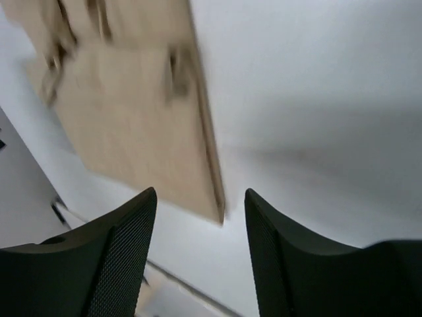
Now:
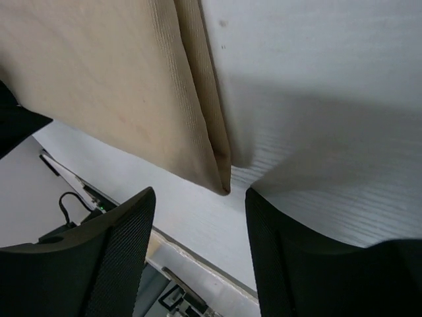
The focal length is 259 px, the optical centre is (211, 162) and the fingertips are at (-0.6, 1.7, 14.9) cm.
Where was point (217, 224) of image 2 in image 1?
[214, 252]
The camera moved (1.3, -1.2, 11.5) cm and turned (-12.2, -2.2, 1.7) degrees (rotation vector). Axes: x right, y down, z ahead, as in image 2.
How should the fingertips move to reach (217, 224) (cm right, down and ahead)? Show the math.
In image 1: (214, 252)
Lens distortion: small
With the camera's turn undone = (214, 252) rotated by (12.2, 2.2, -1.7) degrees = (225, 193)
Disparity in y = 193 − 224 = -31 px
Pixels from centre = 193 − 162 = 31 px
Depth = (focal length × move down − pixels from centre × move ahead) ÷ disparity = (259 × (-1.2) − 31 × 11.5) ÷ (-31) = (-310.8 − 356.5) ÷ (-31) = -667.3 ÷ (-31) = 21.5 cm
Right of the camera = (x − centre x) × depth ÷ focal length = (217 − 211) × 21.5 ÷ 259 = 0.5 cm
Down from the camera = (y − centre y) × depth ÷ focal length = (224 − 162) × 21.5 ÷ 259 = 5.1 cm
Offset = (right, down, depth) − fingertips = (0.5, 5.1, 21.5) − (-0.6, 1.7, 14.9) = (1.1, 3.4, 6.6) cm
Between the fingers? no
